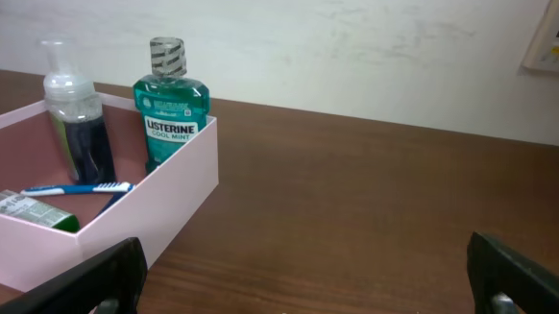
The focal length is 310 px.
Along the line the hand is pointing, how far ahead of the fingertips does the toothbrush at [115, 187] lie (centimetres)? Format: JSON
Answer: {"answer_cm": 22}
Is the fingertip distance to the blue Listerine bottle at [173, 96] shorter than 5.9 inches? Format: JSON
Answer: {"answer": false}
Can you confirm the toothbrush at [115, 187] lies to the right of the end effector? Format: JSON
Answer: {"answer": false}
